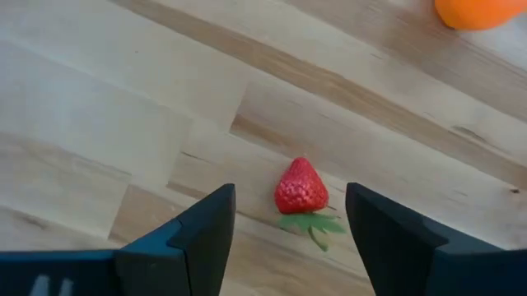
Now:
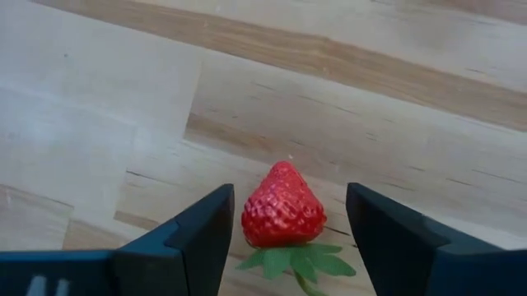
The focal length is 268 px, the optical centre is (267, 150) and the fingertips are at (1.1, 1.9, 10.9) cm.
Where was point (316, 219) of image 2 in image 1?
[325, 199]
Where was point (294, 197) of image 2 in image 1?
[314, 183]
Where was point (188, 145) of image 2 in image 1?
[232, 138]
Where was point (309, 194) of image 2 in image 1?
[320, 182]
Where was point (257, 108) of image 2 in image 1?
[285, 116]
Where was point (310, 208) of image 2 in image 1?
[322, 191]
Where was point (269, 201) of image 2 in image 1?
[300, 184]
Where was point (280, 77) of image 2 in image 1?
[304, 97]
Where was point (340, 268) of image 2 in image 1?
[337, 229]
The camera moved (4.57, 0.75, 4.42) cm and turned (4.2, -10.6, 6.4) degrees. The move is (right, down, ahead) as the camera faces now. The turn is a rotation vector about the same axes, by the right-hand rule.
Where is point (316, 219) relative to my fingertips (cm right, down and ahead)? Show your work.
Same point in image 1: (325, 199)
Lens distortion: small
With the camera's turn undone = (325, 199) rotated by (-4.2, 10.6, -6.4) degrees = (388, 213)
Disparity in x = 388 − 316 = 72 px
Pixels from centre = 388 − 267 = 121 px
Depth = (focal length × move right − pixels from centre × move ahead) ÷ disparity = (268 × 4.57 − 121 × 4.42) ÷ 72 = (1224.76 − 534.82) ÷ 72 = 689.94 ÷ 72 = 9.6 cm
Right of the camera = (x − centre x) × depth ÷ focal length = (316 − 267) × 9.6 ÷ 268 = 1.8 cm
Down from the camera = (y − centre y) × depth ÷ focal length = (219 − 150) × 9.6 ÷ 268 = 2.5 cm
From the fingertips = (right, down, depth) − fingertips = (1.8, 2.5, 9.6) − (1.1, 1.9, 10.9) = (0.7, 0.6, -1.3) cm
If I closed now, would that point be between the fingertips? yes
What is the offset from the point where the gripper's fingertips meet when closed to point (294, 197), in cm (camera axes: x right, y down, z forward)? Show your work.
Same point in image 1: (314, 183)
Lens distortion: small
With the camera's turn undone = (314, 183) rotated by (-4.2, 10.6, -6.4) degrees = (373, 197)
Disparity in x = 373 − 294 = 79 px
Pixels from centre = 373 − 267 = 106 px
Depth = (focal length × move right − pixels from centre × move ahead) ÷ disparity = (268 × 4.57 − 106 × 4.42) ÷ 79 = (1224.76 − 468.52) ÷ 79 = 756.24 ÷ 79 = 9.6 cm
Right of the camera = (x − centre x) × depth ÷ focal length = (294 − 267) × 9.6 ÷ 268 = 1.0 cm
Down from the camera = (y − centre y) × depth ÷ focal length = (197 − 150) × 9.6 ÷ 268 = 1.7 cm
From the fingertips = (right, down, depth) − fingertips = (1.0, 1.7, 9.6) − (1.1, 1.9, 10.9) = (-0.1, -0.2, -1.3) cm
If I closed now, would that point be between the fingertips? yes
